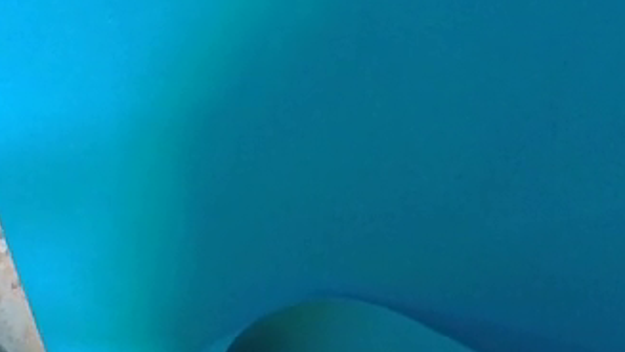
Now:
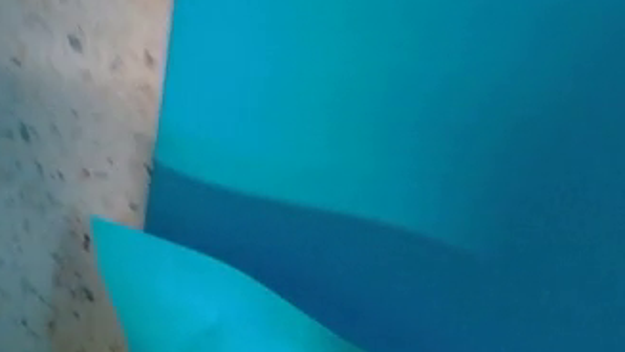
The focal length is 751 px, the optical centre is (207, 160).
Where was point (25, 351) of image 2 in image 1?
out of view
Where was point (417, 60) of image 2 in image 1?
out of view
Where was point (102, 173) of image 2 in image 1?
out of view
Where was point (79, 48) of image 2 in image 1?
out of view
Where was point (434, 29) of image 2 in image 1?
out of view
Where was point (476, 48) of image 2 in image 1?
out of view
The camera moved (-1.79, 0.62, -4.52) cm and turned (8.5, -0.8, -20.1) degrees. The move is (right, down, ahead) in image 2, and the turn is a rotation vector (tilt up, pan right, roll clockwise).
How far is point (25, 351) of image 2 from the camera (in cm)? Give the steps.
Match in image 1: out of view, so can't triangulate
Estimated depth ~ 18.0 cm
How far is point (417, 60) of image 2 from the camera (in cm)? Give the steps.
Match in image 1: out of view, so can't triangulate
Estimated depth ~ 11.0 cm
